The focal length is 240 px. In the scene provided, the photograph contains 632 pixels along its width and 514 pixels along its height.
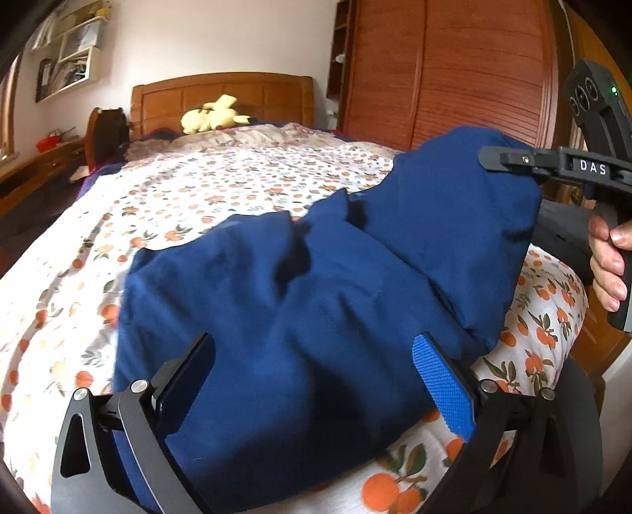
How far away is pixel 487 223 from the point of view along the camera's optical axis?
0.146m

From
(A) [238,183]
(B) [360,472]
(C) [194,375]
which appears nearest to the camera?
(C) [194,375]

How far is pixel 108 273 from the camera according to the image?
24.9 cm

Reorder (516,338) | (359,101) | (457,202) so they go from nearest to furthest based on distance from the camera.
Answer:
(457,202) → (516,338) → (359,101)

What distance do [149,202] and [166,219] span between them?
0.141 m

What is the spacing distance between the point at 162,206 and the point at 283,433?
514 mm

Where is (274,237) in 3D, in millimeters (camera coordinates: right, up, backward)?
(-50, 36, -303)

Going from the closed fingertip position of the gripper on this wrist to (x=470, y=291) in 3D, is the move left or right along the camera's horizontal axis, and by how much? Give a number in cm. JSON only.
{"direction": "right", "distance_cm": 12.0}

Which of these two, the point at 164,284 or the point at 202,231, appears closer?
the point at 164,284

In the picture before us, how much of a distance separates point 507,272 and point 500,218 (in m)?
0.042

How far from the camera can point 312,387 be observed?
0.141 m

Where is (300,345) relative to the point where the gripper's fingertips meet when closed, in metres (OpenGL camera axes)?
(-0.010, -0.024, -0.042)

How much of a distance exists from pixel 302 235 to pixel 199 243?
0.139 m

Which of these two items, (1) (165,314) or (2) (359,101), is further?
(2) (359,101)

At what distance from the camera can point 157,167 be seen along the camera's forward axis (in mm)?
782

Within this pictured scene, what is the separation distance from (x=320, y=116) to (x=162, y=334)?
7.318ft

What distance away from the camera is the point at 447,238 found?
0.596 ft

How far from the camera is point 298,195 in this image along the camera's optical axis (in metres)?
0.527

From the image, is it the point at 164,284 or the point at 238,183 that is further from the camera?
the point at 238,183

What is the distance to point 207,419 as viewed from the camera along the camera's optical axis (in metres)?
0.122

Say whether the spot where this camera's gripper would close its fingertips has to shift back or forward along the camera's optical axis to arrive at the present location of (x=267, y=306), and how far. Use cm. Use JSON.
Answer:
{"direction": "forward", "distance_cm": 8.9}

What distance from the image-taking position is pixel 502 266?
0.470 feet

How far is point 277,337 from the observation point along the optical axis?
184 mm

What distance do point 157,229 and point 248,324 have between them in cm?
29.5

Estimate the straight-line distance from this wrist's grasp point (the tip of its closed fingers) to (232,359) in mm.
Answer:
85

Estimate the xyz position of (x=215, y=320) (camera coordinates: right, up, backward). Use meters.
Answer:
(-0.090, -0.050, -0.206)

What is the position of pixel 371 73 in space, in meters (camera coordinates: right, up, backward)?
(0.372, 1.249, -1.176)
